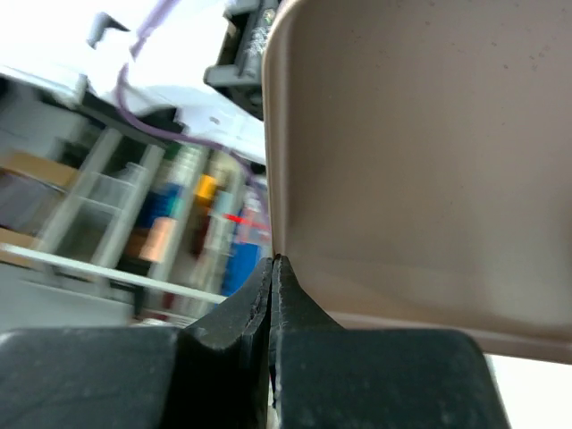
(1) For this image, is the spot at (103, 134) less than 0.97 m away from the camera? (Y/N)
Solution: N
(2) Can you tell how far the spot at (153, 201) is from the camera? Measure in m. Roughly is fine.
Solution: About 1.9 m
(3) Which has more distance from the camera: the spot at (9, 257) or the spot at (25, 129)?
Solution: The spot at (25, 129)
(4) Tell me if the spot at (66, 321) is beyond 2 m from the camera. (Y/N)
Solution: N
